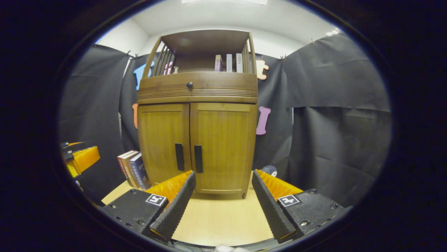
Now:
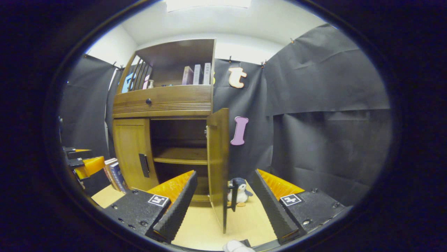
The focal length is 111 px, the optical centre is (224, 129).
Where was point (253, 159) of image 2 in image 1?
[272, 149]
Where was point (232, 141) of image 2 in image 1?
[256, 130]
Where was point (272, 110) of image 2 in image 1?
[293, 102]
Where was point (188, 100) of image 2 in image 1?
[235, 88]
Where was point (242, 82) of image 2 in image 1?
[264, 74]
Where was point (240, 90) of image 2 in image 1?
[263, 82]
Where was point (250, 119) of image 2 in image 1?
[272, 109]
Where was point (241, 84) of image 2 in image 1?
[264, 76]
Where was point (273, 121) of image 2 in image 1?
[293, 113]
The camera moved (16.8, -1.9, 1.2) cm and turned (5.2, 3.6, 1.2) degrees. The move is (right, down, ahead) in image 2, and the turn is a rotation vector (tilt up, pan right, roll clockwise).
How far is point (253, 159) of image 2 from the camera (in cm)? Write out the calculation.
In image 1: (272, 149)
Lens distortion: too large to triangulate
Depth by eye ≈ 109.9 cm
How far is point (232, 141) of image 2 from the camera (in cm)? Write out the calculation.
In image 1: (256, 130)
Lens distortion: small
With the camera's turn undone = (256, 130) rotated by (-5.2, -3.6, -1.2) degrees = (249, 139)
Shift in x = 249 - 232 = 17 px
Pixels from centre = 249 - 224 = 25 px
Depth = (focal length · move right - pixels from centre · move ahead) / shift = (111 · 16.8 - 25 · 1.2) / 17 = (1864.8 - 30) / 17 = 1834.8 / 17 = 107.9 cm
